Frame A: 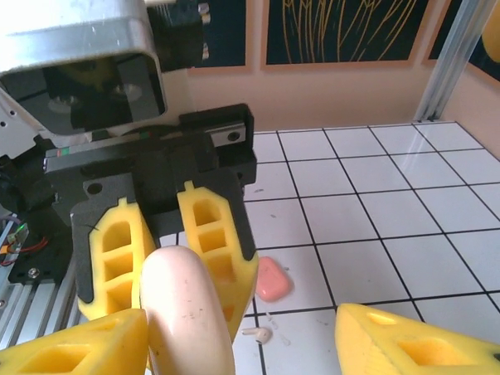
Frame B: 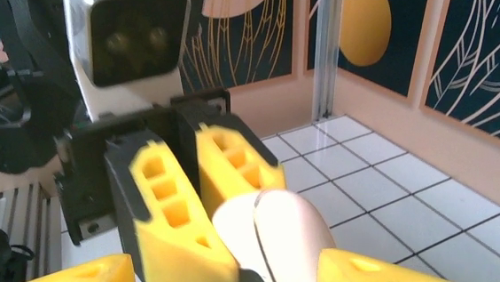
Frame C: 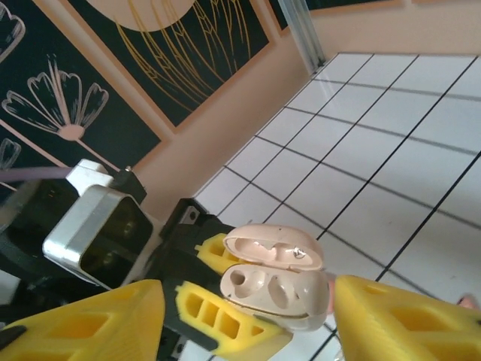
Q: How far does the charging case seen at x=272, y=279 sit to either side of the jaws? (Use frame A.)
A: right 0.046 meters
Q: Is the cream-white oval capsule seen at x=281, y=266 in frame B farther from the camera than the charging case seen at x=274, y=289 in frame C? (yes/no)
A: no
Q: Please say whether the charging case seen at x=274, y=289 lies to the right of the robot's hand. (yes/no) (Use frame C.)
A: yes
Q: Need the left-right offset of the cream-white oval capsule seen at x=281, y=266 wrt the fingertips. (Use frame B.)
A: right 0.018 meters
